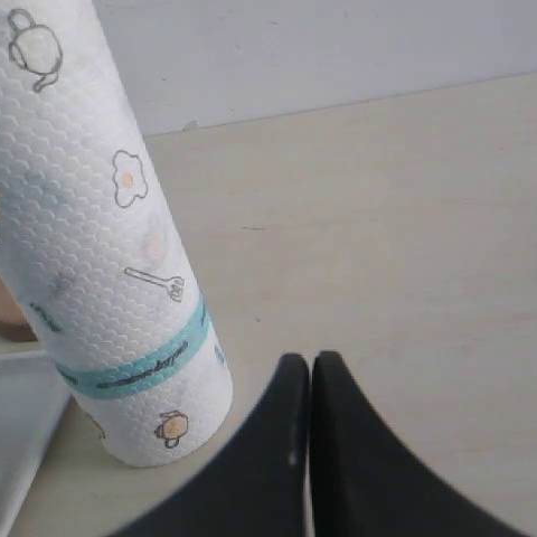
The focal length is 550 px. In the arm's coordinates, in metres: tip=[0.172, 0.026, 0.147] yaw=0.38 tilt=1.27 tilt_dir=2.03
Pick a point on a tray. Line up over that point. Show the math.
Tray: at (2, 415)
Where the gripper would land: below the image
Error right in the image ≈ -0.241 m
Error up in the image ≈ 0.141 m
Image right, in the arm's axes = (cos(yaw), sin(yaw)) = (cos(0.38), sin(0.38)) = (0.929, 0.371)
Image up, in the arm's axes = (-sin(yaw), cos(yaw)) = (-0.371, 0.929)
Move = error right * image right + error up * image up = -0.241 * (0.929, 0.371) + 0.141 * (-0.371, 0.929) = (-0.276, 0.042) m
Target = tip + move = (0.172, 0.026) + (-0.276, 0.042) = (-0.104, 0.068) m
Distance to move = sqrt((-0.276)^2 + 0.042^2) = 0.279 m
Lined up already (within 0.02 m)? 0.279 >= 0.02, so no
